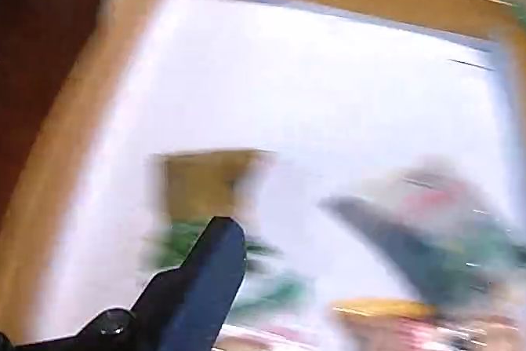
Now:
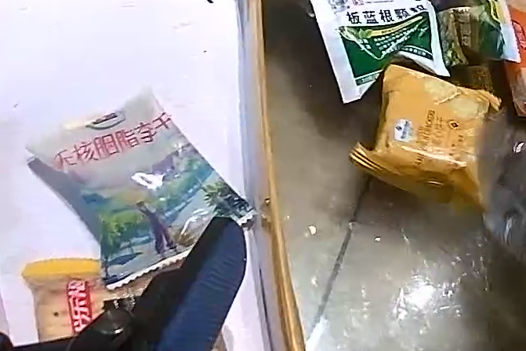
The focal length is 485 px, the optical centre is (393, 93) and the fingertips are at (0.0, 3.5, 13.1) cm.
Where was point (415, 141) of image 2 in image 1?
out of view
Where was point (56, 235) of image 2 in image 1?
[371, 277]
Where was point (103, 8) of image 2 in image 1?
[371, 63]
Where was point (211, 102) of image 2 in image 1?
[484, 171]
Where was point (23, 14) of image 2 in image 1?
[286, 52]
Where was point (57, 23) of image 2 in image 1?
[327, 69]
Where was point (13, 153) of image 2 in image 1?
[306, 195]
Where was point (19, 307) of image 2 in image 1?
[339, 343]
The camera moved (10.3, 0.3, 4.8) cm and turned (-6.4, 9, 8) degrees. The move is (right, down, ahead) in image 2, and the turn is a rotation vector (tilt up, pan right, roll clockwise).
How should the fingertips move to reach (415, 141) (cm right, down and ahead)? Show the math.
In image 1: out of view, so can't triangulate
Depth by eye ≈ 22.1 cm
Right of the camera = (x - centre x) · depth / focal length = (415 - 393) · 22.1 / 485 = 1.0 cm
Down from the camera = (y - centre y) · depth / focal length = (141 - 93) · 22.1 / 485 = 2.2 cm
Offset = (right, down, depth) - fingertips = (1.0, 2.2, 22.1) - (0.0, 3.5, 13.1) = (1.0, -1.3, 9.0) cm
Between the fingers? no
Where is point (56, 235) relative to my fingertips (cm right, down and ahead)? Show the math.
In image 1: (371, 277)
Lens distortion: too large to triangulate
Depth by eye ≈ 15.8 cm
Right of the camera ≈ -13.9 cm
Down from the camera ≈ 5.8 cm
Offset = (right, down, depth) - fingertips = (-13.9, 5.8, 15.8) - (0.0, 3.5, 13.1) = (-13.9, 2.3, 2.7) cm
Between the fingers? no
